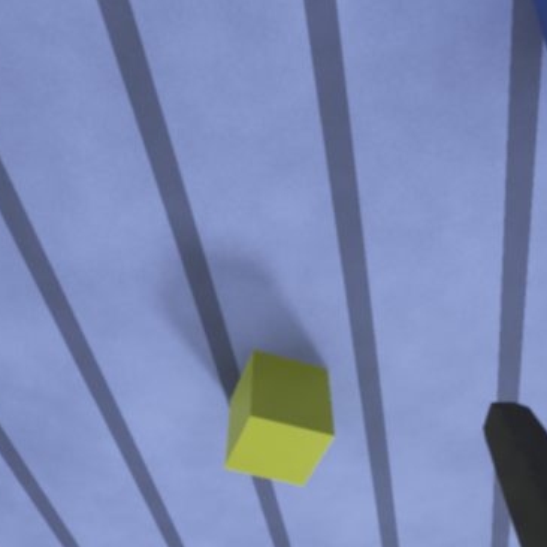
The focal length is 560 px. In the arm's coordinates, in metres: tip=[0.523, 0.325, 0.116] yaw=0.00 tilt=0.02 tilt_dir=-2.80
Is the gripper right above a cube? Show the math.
Cube: pixel (280, 419)
Spot straight below the gripper: (247, 201)
Gap right in the picture ≈ 0.010 m
Gap up in the picture ≈ -0.055 m
Picture right, in the arm's axes = (cos(yaw), sin(yaw)) = (cos(0.00), sin(0.00)) = (1.000, 0.000)
Picture up, in the arm's axes = (-sin(yaw), cos(yaw)) = (0.000, 1.000)
Move = gap right × picture right + gap up × picture up = 0.010 × (1.000, 0.000) + (-0.055) × (0.000, 1.000) = (0.010, -0.055) m
New position = tip + move = (0.523, 0.325) + (0.010, -0.055) = (0.533, 0.270) m
Distance to move = √(0.010² + (-0.055)²) = 0.056 m
Lined up (within 0.02 m)? 0.056 ≥ 0.02, so no
